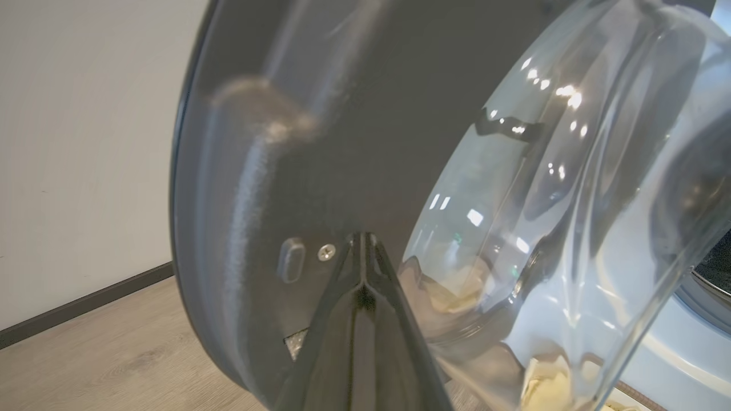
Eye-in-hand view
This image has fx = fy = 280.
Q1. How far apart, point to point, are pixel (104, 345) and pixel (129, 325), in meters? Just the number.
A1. 0.047

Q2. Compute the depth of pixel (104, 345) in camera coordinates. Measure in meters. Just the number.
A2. 0.470

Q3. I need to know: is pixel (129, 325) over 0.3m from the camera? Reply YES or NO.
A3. YES

